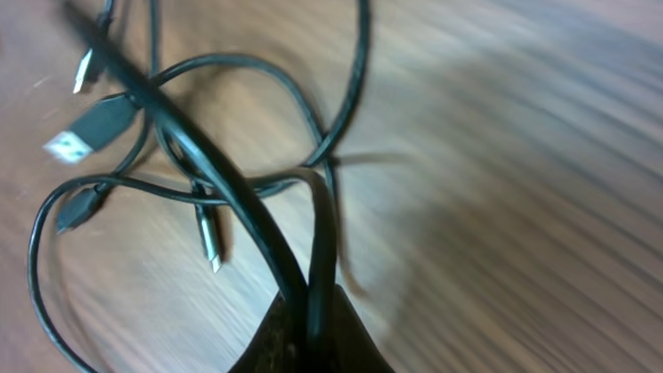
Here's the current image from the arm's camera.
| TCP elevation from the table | 7.4 cm |
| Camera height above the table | 15.8 cm |
